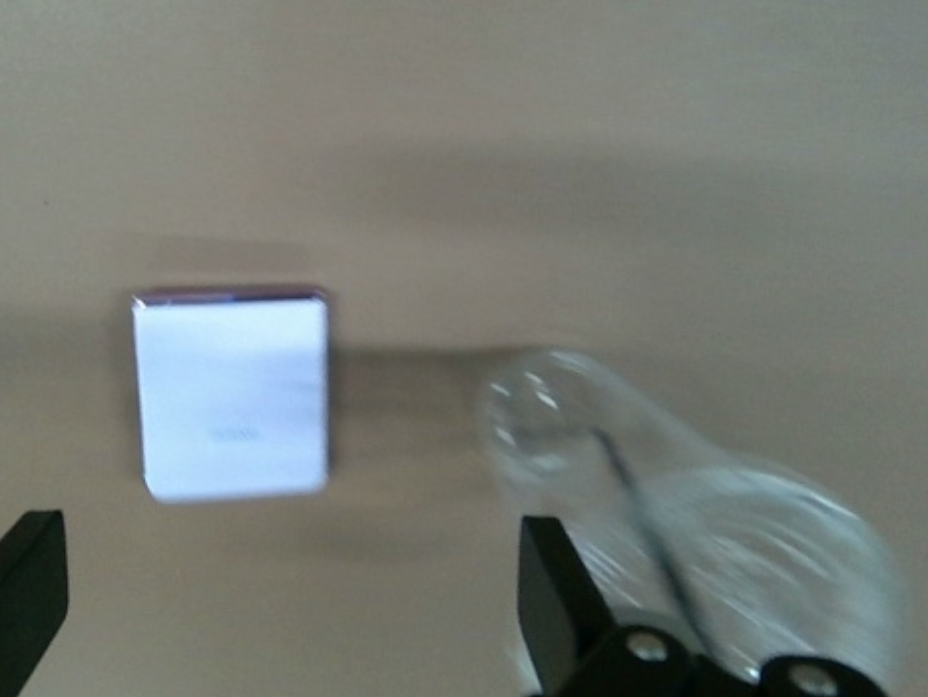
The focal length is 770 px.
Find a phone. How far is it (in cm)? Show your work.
Position in the image: (230, 359)
Opposite edges: (230, 287), (230, 498)
Apparent span = 498 - 287 = 211 px
Actual span ≈ 9.0 cm
Distance = focal length * actual span / apparent span = 770 * 9.0 / 211 = 32.8 cm
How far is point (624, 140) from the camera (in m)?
0.32
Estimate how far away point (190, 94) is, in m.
0.30
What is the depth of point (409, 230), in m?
0.32
